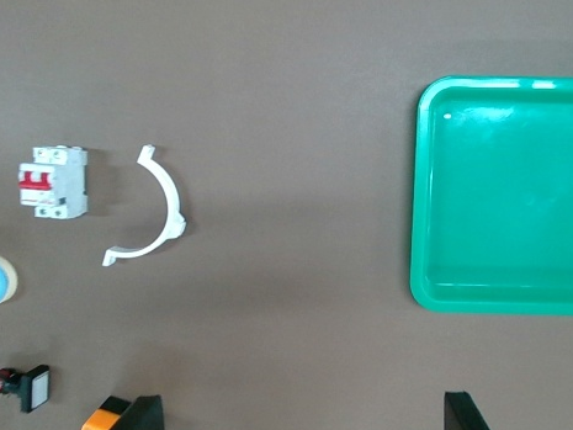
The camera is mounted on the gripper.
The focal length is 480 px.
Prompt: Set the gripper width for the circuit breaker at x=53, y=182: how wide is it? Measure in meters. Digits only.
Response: 0.068

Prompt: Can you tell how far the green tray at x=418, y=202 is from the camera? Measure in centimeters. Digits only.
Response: 53.2

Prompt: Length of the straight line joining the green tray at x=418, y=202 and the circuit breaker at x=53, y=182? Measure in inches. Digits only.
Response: 15.4

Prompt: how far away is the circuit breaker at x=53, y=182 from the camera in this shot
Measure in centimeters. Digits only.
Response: 49.9

